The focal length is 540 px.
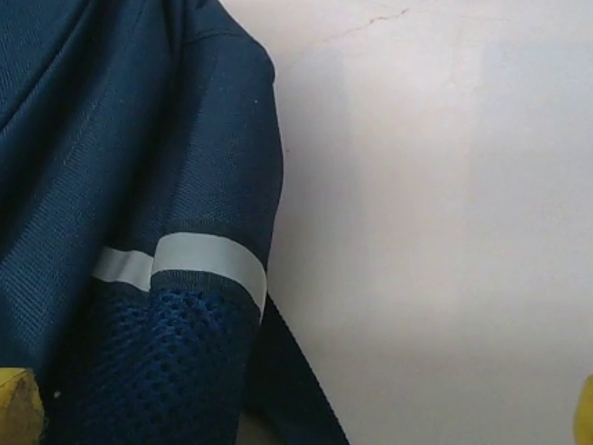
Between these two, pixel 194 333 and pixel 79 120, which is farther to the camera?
pixel 79 120

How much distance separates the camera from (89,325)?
0.429ft

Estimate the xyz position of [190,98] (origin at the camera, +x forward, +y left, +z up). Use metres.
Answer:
(0.168, 0.033, 0.039)

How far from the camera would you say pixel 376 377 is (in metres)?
0.168

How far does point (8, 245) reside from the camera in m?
0.132

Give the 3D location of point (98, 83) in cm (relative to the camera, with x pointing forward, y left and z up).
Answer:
(16.0, 5.9, 4.1)

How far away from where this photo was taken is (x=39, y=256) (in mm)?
130

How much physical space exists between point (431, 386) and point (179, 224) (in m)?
0.089

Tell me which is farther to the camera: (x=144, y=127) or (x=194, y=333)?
(x=144, y=127)

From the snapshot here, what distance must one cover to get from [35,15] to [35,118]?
4.5 centimetres

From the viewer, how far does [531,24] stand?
26.7 cm

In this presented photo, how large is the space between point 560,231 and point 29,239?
0.551 ft

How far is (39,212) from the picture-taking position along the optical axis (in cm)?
13.7

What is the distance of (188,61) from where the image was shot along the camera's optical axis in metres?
0.178

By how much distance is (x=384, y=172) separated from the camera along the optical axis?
0.721 feet

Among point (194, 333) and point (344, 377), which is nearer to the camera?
point (194, 333)

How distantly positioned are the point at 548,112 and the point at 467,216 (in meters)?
0.067

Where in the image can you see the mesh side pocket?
[156, 386]
